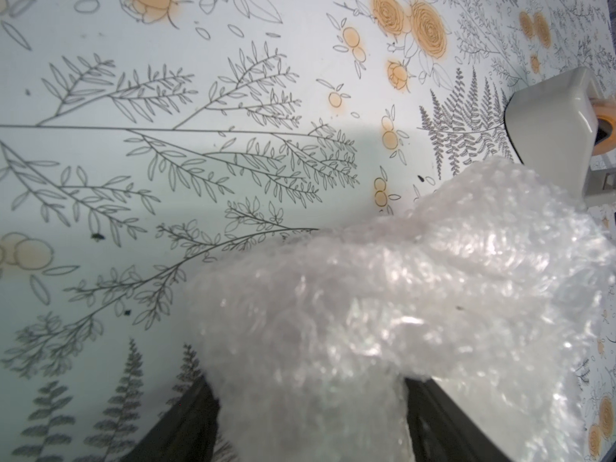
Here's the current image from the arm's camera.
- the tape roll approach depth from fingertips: 16 cm.
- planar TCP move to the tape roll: 24 cm right, 7 cm up.
